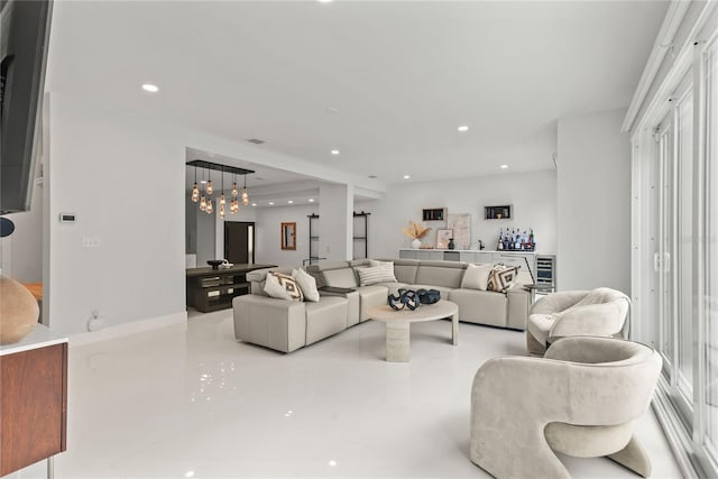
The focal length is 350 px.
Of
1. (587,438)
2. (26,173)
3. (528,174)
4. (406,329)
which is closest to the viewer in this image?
(26,173)

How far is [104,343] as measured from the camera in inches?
153

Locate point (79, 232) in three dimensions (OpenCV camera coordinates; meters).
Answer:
(-3.04, -0.07, 3.85)

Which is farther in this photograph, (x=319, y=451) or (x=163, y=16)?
(x=163, y=16)

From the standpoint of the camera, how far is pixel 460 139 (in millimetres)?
5332

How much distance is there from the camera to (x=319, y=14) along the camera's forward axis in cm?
233

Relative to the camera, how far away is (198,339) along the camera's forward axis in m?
4.09

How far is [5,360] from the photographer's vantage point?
125cm

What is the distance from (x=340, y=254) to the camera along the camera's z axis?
7.89 metres

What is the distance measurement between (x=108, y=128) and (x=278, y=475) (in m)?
4.19

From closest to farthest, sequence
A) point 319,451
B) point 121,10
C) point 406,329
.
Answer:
point 319,451 → point 121,10 → point 406,329

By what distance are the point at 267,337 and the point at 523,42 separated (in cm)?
348

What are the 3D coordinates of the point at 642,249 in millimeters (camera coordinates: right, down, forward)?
(2722, 97, 3404)

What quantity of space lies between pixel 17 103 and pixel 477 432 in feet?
7.25

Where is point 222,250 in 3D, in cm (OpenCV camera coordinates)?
(-389, 32, 1010)

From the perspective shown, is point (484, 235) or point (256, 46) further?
point (484, 235)

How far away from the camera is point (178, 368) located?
3207 millimetres

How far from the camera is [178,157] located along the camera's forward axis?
480cm

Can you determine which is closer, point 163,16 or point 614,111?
point 163,16

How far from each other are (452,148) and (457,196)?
2959 millimetres

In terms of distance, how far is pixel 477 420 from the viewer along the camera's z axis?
1815mm

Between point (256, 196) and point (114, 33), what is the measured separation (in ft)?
23.1

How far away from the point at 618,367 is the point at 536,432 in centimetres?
46
